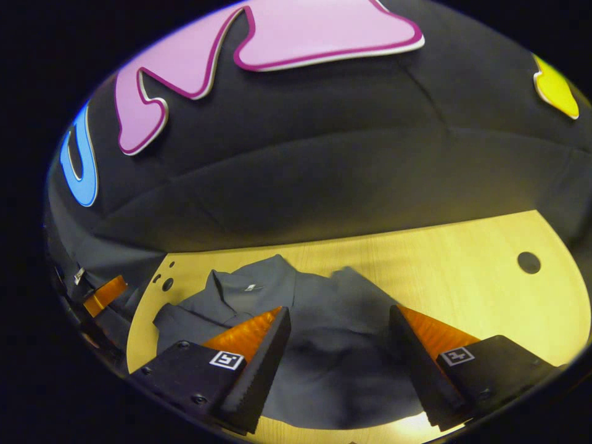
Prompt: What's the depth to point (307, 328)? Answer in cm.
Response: approximately 25.6 centimetres

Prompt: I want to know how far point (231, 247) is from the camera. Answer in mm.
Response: approximately 464 millimetres

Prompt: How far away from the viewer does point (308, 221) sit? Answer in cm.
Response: approximately 33.4 centimetres

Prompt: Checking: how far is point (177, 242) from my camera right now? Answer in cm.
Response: approximately 46.2 centimetres

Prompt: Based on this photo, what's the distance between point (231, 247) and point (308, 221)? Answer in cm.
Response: approximately 23.3 centimetres

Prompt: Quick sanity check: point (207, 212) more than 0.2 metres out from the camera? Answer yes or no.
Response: yes

